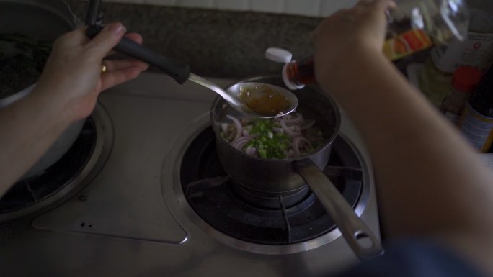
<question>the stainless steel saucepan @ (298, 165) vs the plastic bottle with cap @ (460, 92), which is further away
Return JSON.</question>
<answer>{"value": "plastic bottle with cap"}</answer>
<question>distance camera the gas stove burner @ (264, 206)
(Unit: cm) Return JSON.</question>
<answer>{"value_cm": 81.1}</answer>
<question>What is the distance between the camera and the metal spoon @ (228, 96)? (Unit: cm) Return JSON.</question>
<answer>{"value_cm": 81.9}</answer>
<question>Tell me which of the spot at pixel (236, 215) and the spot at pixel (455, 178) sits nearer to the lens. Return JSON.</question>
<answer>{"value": "spot at pixel (455, 178)"}</answer>
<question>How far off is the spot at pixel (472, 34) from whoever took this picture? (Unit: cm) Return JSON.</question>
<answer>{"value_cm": 86.5}</answer>
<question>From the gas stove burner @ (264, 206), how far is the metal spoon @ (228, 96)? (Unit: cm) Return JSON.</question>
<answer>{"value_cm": 15.8}</answer>
